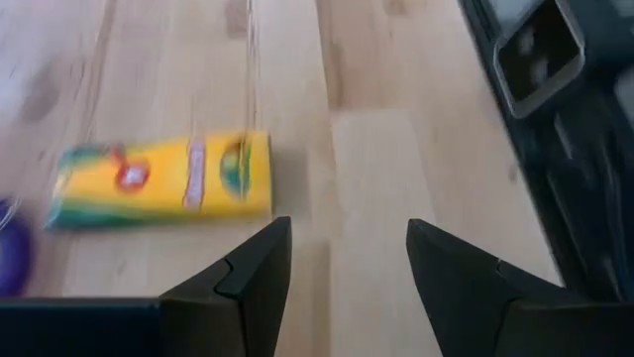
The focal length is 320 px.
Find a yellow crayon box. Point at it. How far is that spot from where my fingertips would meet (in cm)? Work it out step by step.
Where the fingertips would meet: pixel (349, 237), depth ~ 11.0 cm
Yellow crayon box: pixel (126, 184), depth ~ 14.1 cm
Forward = object depth - fingertip depth = 14.1 - 11.0 = 3.1 cm
Right of the fingertips ~ -9.6 cm
Down from the fingertips ~ -1.7 cm
Total distance = sqrt(forward**2 + right**2 + down**2) = sqrt(3.1**2 + (-9.6)**2 + (-1.7)**2) = 10.2 cm
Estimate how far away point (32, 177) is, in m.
0.154
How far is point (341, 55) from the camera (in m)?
0.191
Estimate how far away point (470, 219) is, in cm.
15.3
